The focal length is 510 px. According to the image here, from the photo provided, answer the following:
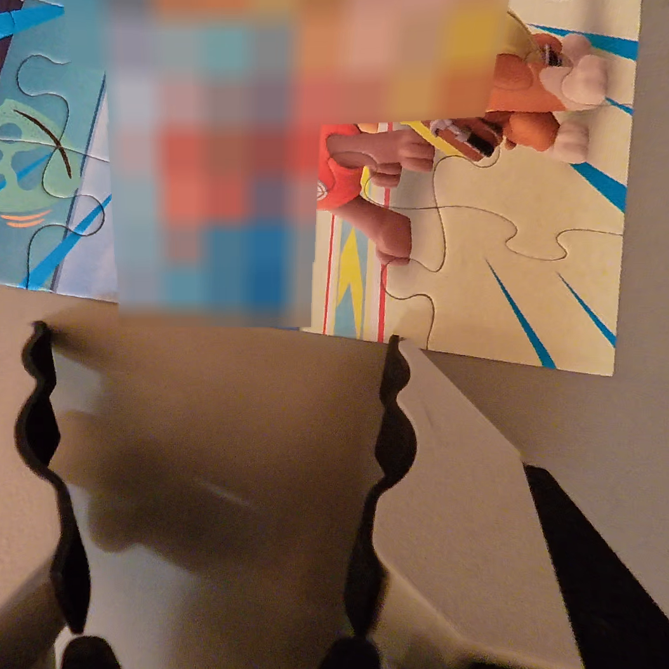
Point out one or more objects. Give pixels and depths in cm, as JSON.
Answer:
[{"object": "assembled cartoon jigsaw puzzle", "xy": [509, 245], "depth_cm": 17.5}]

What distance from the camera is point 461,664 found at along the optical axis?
0.063 m

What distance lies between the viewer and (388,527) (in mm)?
77

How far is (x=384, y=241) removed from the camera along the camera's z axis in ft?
0.531

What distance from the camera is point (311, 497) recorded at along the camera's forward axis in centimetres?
14.6

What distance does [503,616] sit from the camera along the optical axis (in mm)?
67

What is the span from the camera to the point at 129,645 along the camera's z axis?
0.126 meters

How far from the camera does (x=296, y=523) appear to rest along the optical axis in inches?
5.65

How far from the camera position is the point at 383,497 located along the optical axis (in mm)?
82
